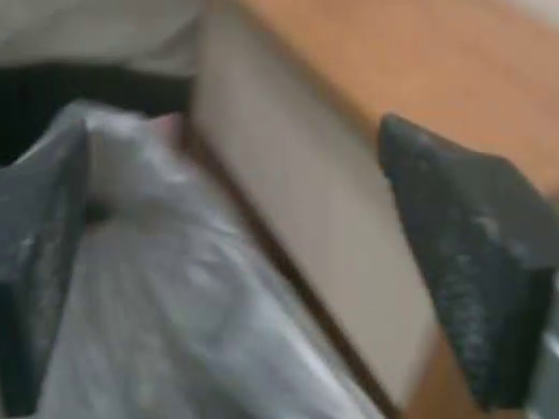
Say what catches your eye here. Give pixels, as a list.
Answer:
- garbage bag (178, 368)

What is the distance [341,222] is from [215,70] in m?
0.235

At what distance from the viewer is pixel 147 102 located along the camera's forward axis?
2.272 ft

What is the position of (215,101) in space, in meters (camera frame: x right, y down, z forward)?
(-0.080, -0.099, 0.627)

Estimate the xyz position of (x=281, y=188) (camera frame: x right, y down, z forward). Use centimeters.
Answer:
(0.0, -1.7, 54.1)

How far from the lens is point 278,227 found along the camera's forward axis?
55.4 cm

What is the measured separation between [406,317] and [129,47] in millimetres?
431

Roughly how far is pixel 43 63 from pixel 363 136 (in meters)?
0.387

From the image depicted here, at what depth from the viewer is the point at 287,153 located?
0.524 metres

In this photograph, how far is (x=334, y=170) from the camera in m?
0.470

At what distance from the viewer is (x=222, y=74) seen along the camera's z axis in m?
0.601

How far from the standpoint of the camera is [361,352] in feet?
1.593

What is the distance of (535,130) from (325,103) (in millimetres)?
159

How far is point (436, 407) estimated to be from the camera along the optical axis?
460 millimetres

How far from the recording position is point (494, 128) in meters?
0.423
